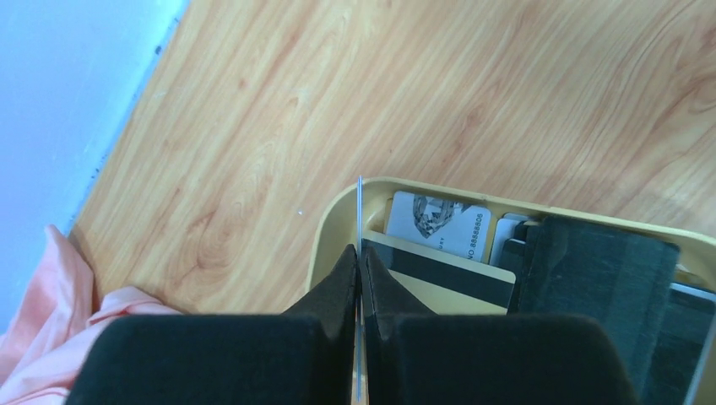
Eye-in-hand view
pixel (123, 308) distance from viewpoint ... 28 cm
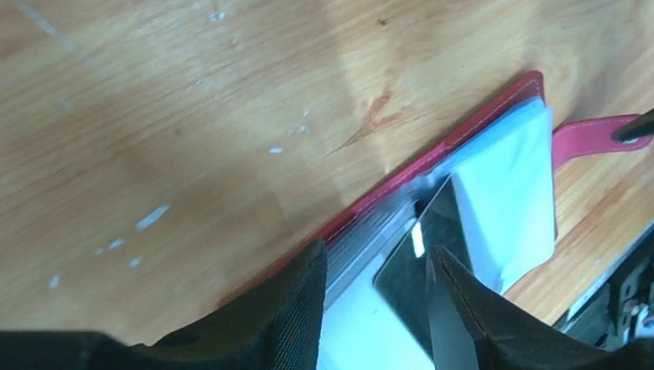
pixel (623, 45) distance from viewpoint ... 23 cm
